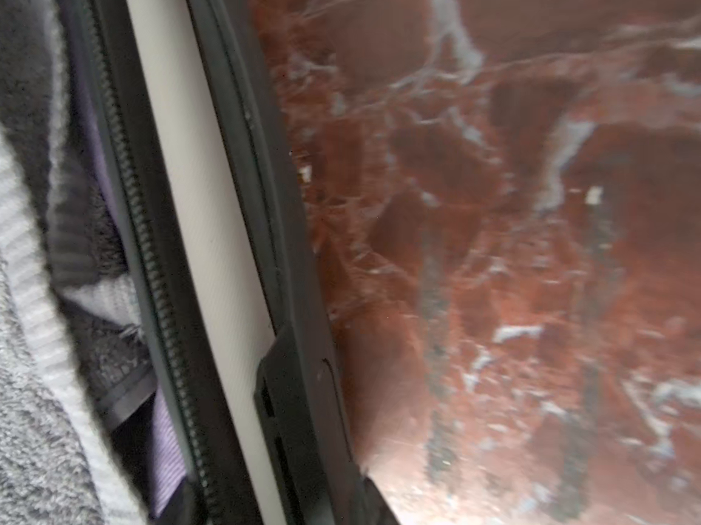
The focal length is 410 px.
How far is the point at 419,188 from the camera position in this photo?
0.548 ft

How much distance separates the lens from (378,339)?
0.574 feet

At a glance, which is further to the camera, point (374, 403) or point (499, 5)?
point (374, 403)

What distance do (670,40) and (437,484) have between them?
0.526 ft

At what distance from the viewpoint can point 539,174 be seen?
15.7cm

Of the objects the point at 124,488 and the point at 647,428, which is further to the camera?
the point at 647,428

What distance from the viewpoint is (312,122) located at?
0.580 ft

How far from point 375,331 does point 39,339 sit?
4.77 inches

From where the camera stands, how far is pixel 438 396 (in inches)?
6.68

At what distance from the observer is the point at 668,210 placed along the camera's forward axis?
14.8 centimetres

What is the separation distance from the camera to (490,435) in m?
0.166

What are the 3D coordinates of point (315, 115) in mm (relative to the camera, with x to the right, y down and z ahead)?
(-16, -59, 176)

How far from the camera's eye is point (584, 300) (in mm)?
156

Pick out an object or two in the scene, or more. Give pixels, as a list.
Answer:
- side handle (246,145)
- zip (146,245)

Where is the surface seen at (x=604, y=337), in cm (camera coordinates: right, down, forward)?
(8.2, 2.3, 15.5)

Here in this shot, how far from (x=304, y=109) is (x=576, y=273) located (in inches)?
4.63
